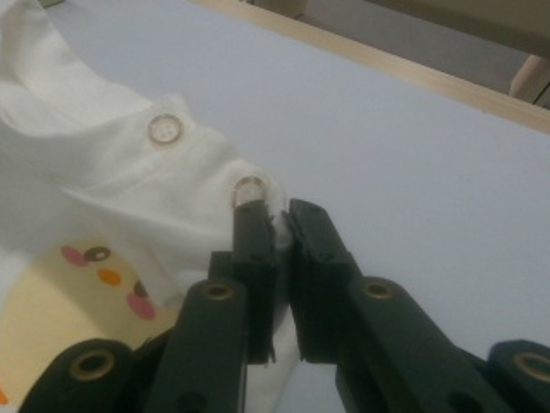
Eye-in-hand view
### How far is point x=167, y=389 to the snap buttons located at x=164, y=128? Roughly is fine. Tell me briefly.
That's roughly 9 centimeters.

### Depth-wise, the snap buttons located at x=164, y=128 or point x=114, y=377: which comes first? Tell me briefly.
It's point x=114, y=377.

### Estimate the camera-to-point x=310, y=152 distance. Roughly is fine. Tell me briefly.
Maybe 26 centimeters.

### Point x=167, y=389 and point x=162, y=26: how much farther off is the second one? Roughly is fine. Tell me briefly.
by 31 centimeters

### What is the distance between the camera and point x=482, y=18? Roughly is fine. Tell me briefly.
Somewhere near 138 centimeters.

